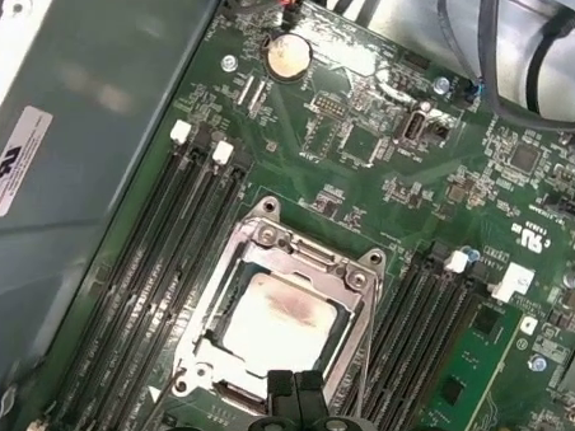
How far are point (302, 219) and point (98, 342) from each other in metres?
0.110

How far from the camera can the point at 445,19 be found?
0.246 m

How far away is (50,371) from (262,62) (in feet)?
0.573

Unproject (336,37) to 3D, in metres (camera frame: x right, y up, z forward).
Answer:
(0.023, 0.084, 0.237)

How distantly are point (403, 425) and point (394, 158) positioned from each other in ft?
0.411

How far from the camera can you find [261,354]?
0.230 metres

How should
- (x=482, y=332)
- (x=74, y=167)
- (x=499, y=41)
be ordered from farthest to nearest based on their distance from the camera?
(x=499, y=41) → (x=482, y=332) → (x=74, y=167)

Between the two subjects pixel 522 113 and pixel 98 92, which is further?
pixel 522 113

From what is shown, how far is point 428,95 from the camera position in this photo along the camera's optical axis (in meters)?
0.241

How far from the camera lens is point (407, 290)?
9.41 inches

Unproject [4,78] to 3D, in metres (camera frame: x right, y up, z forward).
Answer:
(-0.049, 0.024, 0.084)

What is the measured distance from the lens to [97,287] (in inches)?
9.09

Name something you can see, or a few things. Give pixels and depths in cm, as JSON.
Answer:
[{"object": "cpu cover", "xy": [307, 254], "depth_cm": 23.2}]

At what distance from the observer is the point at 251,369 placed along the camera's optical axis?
23.1cm

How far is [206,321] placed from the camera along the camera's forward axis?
0.764 ft

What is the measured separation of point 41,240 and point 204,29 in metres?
0.123

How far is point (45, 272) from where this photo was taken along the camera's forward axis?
0.609 feet

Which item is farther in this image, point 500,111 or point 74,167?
point 500,111
